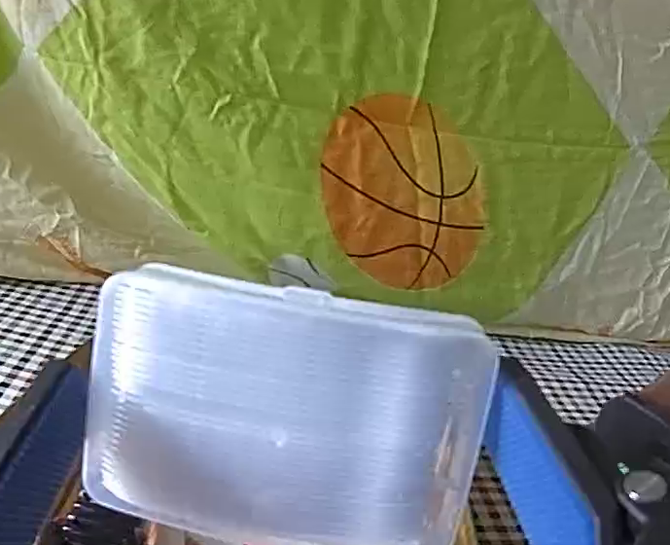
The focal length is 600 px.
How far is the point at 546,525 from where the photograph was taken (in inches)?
3.37

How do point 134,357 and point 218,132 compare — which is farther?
point 218,132

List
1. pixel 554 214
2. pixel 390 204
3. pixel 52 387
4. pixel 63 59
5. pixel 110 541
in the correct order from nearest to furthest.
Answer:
pixel 52 387 < pixel 110 541 < pixel 63 59 < pixel 390 204 < pixel 554 214

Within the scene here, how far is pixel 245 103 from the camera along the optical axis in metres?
0.433

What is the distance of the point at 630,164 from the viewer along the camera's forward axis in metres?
0.525

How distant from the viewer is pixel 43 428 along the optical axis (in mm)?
90

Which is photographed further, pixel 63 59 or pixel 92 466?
pixel 63 59

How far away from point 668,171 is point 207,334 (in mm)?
576

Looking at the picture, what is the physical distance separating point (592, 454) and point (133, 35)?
419mm

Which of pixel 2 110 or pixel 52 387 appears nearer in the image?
pixel 52 387

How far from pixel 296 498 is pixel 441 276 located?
416 millimetres

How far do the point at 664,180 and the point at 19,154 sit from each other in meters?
0.605

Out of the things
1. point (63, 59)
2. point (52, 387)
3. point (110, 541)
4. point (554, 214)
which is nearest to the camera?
point (52, 387)

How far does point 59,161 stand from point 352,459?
41.4 cm

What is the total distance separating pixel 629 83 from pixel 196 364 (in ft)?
1.752

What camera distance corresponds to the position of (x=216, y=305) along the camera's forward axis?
0.108 m

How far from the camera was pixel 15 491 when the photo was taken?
77 millimetres

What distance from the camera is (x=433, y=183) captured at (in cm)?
48.4

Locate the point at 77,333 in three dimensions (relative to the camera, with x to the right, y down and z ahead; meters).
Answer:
(-0.188, 0.048, 0.409)

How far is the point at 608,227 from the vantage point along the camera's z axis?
21.24 inches

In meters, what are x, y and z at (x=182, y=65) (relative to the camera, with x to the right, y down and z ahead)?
(-0.113, -0.153, 0.414)

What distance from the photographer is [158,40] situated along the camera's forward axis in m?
0.403

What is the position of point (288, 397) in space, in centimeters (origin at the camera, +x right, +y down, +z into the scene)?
(-0.8, 2.4, 11.0)
